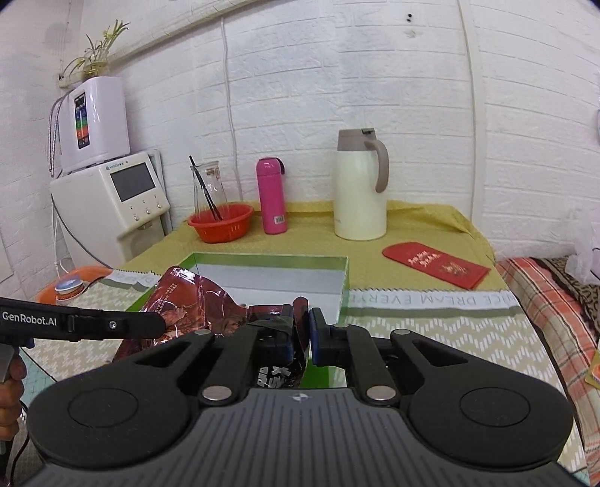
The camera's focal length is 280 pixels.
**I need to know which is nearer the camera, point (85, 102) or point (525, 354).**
point (525, 354)

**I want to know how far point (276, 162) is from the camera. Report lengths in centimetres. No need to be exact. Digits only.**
69

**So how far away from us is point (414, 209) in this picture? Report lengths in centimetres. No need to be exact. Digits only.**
69

